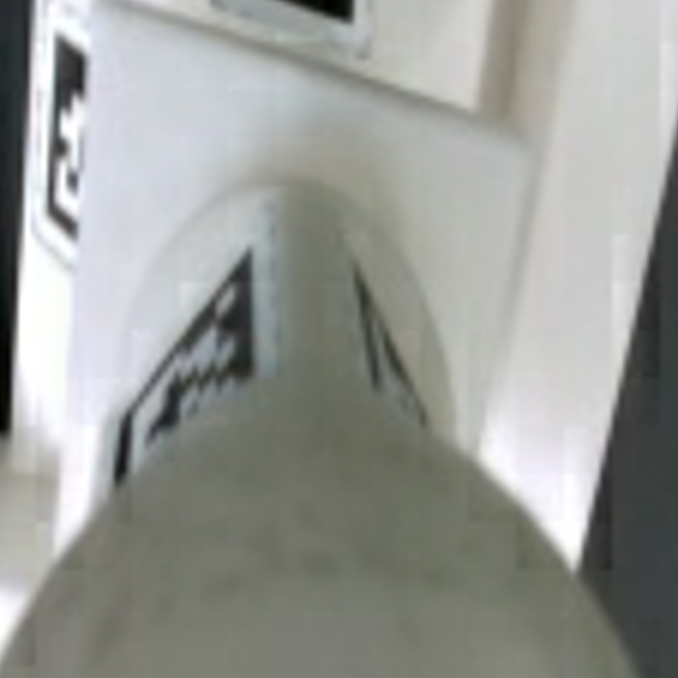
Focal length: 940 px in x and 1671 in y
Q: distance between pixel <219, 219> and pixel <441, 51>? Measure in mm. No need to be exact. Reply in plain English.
Somewhere around 62 millimetres.
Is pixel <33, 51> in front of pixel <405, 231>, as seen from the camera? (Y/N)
N
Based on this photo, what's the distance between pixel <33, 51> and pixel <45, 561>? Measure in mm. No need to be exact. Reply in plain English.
roughly 53 millimetres
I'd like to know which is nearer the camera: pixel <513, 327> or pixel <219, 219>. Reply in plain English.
Looks like pixel <219, 219>.
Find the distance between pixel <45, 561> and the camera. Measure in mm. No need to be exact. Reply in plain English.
Looks like 171 millimetres.
